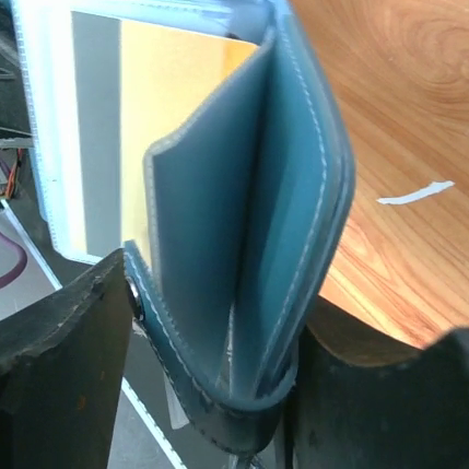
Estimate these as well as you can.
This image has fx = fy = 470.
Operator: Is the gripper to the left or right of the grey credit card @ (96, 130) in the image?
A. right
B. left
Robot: A
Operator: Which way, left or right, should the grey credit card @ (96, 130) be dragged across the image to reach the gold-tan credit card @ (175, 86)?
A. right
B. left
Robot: A
